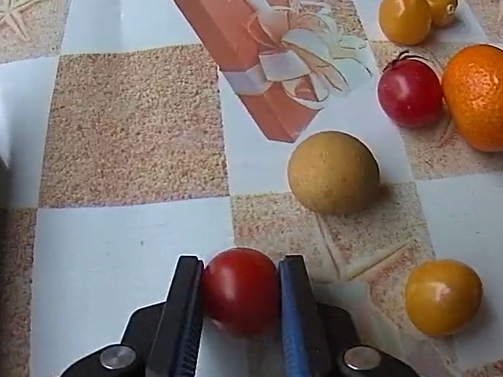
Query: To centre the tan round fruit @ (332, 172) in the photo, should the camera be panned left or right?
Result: Right.
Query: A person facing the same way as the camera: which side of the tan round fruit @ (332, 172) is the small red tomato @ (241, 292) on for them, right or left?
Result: Left.
